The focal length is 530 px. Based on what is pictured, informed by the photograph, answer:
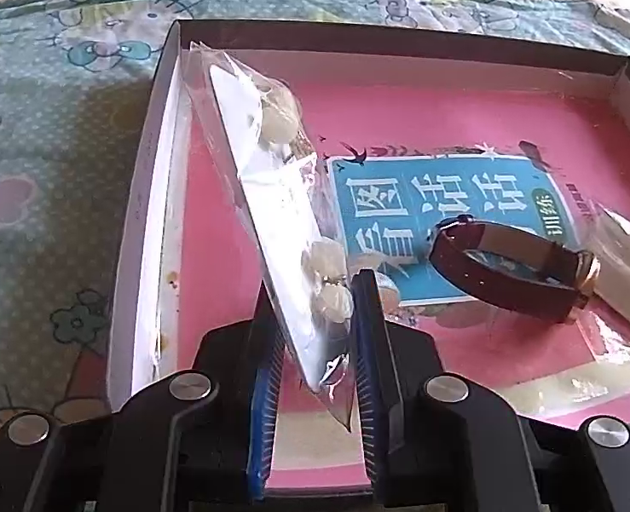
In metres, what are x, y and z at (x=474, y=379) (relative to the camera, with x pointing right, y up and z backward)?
(0.061, -0.049, -0.194)

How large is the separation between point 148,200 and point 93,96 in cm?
9.7

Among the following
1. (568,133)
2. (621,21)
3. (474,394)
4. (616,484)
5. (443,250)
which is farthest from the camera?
(621,21)

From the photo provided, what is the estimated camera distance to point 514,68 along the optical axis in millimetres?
293

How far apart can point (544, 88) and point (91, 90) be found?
0.28 m

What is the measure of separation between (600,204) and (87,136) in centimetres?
26.9

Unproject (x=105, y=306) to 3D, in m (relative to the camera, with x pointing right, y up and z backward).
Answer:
(-0.081, -0.022, -0.195)

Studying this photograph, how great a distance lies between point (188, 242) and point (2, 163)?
102 mm

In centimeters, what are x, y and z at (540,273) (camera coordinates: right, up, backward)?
(10.0, -1.1, -21.9)

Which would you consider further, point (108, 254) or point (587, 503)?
point (108, 254)

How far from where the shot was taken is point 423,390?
0.08 m

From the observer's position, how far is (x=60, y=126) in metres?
0.23

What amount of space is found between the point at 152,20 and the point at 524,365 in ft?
0.95

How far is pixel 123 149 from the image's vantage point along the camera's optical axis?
23.4 centimetres

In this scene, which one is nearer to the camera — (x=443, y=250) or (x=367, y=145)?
(x=443, y=250)

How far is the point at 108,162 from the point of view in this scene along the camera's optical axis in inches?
8.97

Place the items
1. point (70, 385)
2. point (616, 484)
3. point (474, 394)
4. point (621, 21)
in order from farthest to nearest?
1. point (621, 21)
2. point (70, 385)
3. point (474, 394)
4. point (616, 484)

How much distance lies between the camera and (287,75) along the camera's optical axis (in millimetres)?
277

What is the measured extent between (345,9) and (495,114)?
5.02 inches

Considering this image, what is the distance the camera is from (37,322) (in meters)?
0.18

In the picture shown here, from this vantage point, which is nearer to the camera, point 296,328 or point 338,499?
point 296,328

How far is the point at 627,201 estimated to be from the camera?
0.26m

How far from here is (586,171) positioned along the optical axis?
0.27 meters
